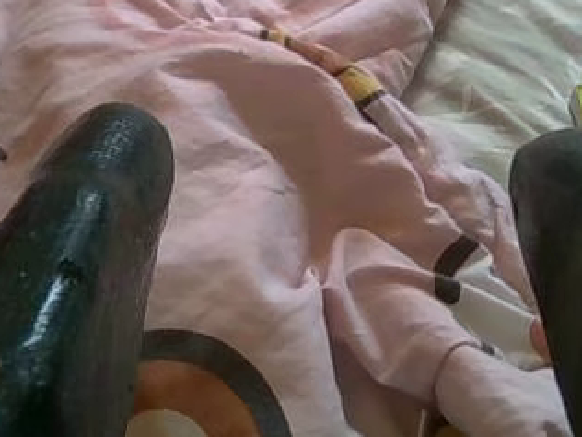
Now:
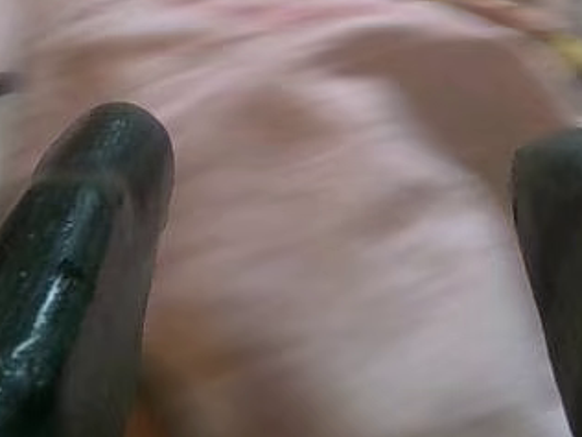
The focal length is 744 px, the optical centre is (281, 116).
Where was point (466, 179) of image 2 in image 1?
[261, 151]
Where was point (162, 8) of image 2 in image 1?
[92, 30]
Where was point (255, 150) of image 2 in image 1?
hidden
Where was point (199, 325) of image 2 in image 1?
hidden
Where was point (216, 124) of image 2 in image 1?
[102, 99]
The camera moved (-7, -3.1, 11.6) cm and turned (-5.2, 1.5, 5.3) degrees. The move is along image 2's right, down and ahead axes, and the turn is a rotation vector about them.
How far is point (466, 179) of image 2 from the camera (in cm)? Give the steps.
Match in image 1: (261, 151)
Lens distortion: small
Corrected for the turn = (261, 151) rotated by (5.2, -1.5, -5.3) degrees = (242, 86)
Parallax in x = 242 − 466 = -224 px
Pixels from centre = 242 − 281 = -39 px
Depth = (focal length × move right − pixels from centre × move ahead) ÷ parallax = (744 × (-7) − (-39) × 11.6) ÷ (-224) = (-5208 − (-452.4)) ÷ (-224) = -4755.6 ÷ (-224) = 21.2 cm
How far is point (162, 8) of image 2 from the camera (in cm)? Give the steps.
Match in image 1: (92, 30)
Lens distortion: small
Corrected for the turn = (92, 30) rotated by (5.2, -1.5, -5.3) degrees = (58, -21)
Parallax in x = 58 − 162 = -104 px
Pixels from centre = 58 − 281 = -223 px
Depth = (focal length × move right − pixels from centre × move ahead) ÷ parallax = (744 × (-7) − (-223) × 11.6) ÷ (-104) = (-5208 − (-2586.8)) ÷ (-104) = -2621.2 ÷ (-104) = 25.2 cm
